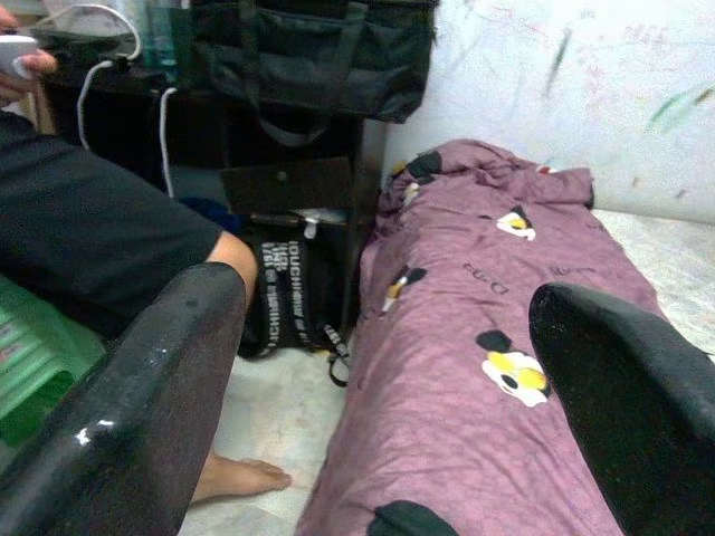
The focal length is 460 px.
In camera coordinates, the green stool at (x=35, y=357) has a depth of 61.3 cm.
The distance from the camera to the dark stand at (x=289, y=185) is 95.2 cm.
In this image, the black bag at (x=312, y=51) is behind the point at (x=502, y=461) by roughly 29.3 cm.
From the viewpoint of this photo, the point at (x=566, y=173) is 110.8 cm away.
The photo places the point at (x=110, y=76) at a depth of 88.7 cm.
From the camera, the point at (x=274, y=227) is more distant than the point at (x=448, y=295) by 26.7 cm.
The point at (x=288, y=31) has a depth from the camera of 77.3 cm.
